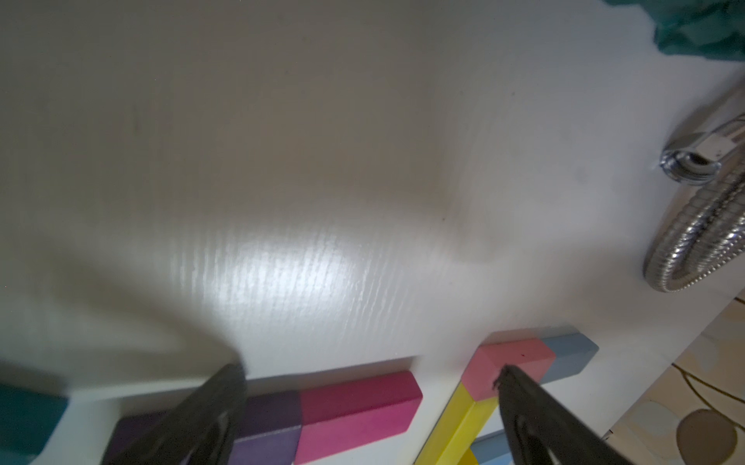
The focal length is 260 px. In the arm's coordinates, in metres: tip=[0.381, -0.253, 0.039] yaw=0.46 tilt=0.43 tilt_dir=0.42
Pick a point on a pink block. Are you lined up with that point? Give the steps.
Pink block: pixel (361, 412)
Where the gripper would land: (353, 337)
Error right in the image ≈ -0.003 m
Error up in the image ≈ -0.029 m
Image right, in the arm's axes = (cos(yaw), sin(yaw)) = (cos(0.46), sin(0.46)) = (0.896, 0.444)
Image up, in the arm's axes = (-sin(yaw), cos(yaw)) = (-0.444, 0.896)
Move = error right × image right + error up × image up = -0.003 × (0.896, 0.444) + (-0.029) × (-0.444, 0.896) = (0.010, -0.027) m
Target = tip + move = (0.381, -0.253) + (0.010, -0.027) = (0.391, -0.280) m
Length of the move = √(0.010² + (-0.027)²) = 0.029 m
Lined up (within 0.02 m)? 0.029 ≥ 0.02, so no
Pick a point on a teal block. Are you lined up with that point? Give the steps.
Teal block: pixel (572, 347)
Where the gripper would land: (353, 337)
Error right in the image ≈ 0.159 m
Error up in the image ≈ -0.067 m
Image right, in the arm's axes = (cos(yaw), sin(yaw)) = (cos(0.46), sin(0.46)) = (0.896, 0.444)
Image up, in the arm's axes = (-sin(yaw), cos(yaw)) = (-0.444, 0.896)
Move = error right × image right + error up × image up = 0.159 × (0.896, 0.444) + (-0.067) × (-0.444, 0.896) = (0.172, 0.011) m
Target = tip + move = (0.381, -0.253) + (0.172, 0.011) = (0.553, -0.242) m
Length of the move = √(0.172² + 0.011²) = 0.172 m
Lined up (within 0.02 m)? 0.172 ≥ 0.02, so no
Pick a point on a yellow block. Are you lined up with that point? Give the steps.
Yellow block: pixel (461, 422)
Where the gripper would land: (353, 337)
Error right in the image ≈ 0.065 m
Error up in the image ≈ -0.088 m
Image right, in the arm's axes = (cos(yaw), sin(yaw)) = (cos(0.46), sin(0.46)) = (0.896, 0.444)
Image up, in the arm's axes = (-sin(yaw), cos(yaw)) = (-0.444, 0.896)
Move = error right × image right + error up × image up = 0.065 × (0.896, 0.444) + (-0.088) × (-0.444, 0.896) = (0.097, -0.050) m
Target = tip + move = (0.381, -0.253) + (0.097, -0.050) = (0.478, -0.303) m
Length of the move = √(0.097² + (-0.050)²) = 0.109 m
Lined up (within 0.02 m)? 0.109 ≥ 0.02, so no
